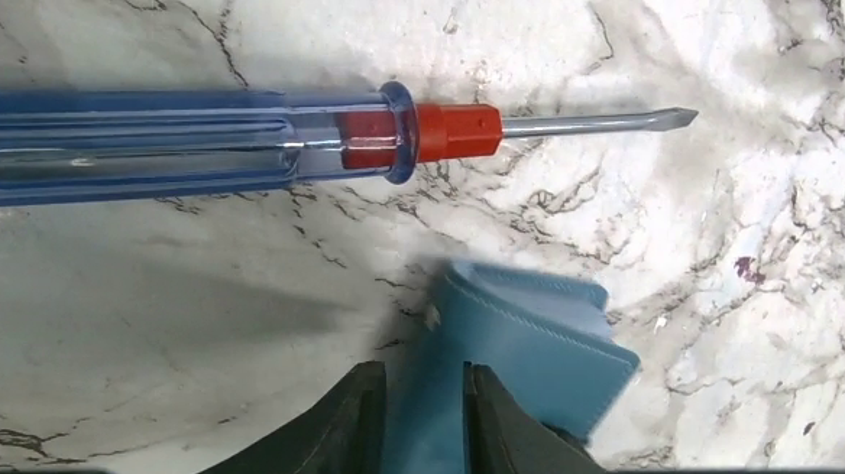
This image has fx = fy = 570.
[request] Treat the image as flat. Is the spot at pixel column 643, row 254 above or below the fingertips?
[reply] above
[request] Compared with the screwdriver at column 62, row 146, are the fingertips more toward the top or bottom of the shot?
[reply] bottom
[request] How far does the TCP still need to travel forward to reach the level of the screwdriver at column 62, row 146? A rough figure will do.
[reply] approx. 7 mm
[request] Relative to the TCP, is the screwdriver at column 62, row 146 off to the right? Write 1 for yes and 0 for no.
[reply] 0
